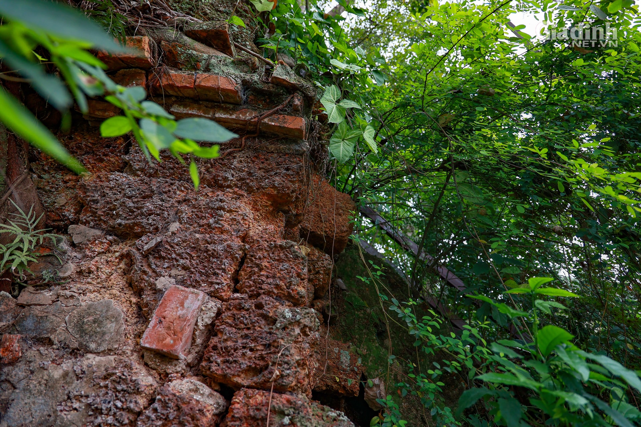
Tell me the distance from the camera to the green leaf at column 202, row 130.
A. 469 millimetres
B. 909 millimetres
A
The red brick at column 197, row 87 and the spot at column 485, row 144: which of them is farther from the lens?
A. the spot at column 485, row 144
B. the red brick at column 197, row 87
A
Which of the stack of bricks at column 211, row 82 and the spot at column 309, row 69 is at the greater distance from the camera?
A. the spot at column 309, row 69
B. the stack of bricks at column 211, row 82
A
